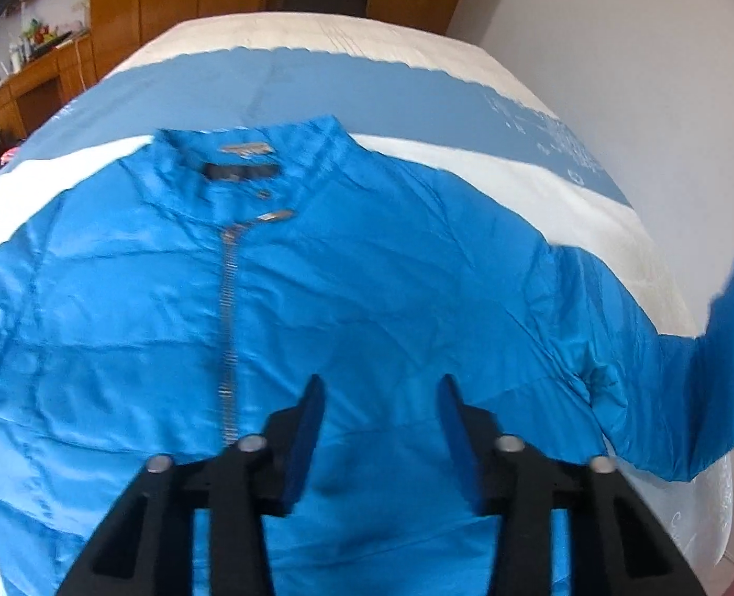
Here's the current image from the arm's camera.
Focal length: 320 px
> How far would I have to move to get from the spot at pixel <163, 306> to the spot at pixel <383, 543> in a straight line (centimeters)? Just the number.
16.3
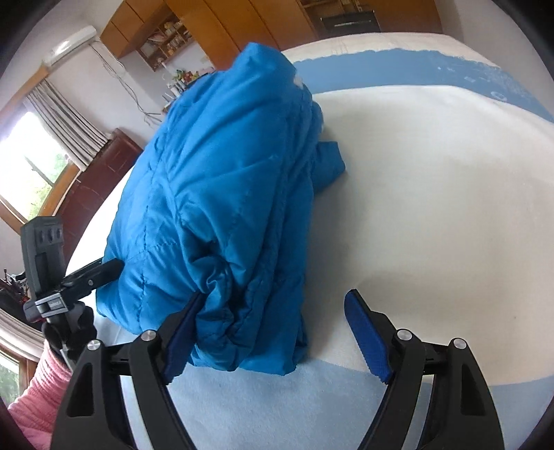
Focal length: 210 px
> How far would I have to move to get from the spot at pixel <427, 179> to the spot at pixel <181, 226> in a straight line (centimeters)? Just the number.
17.3
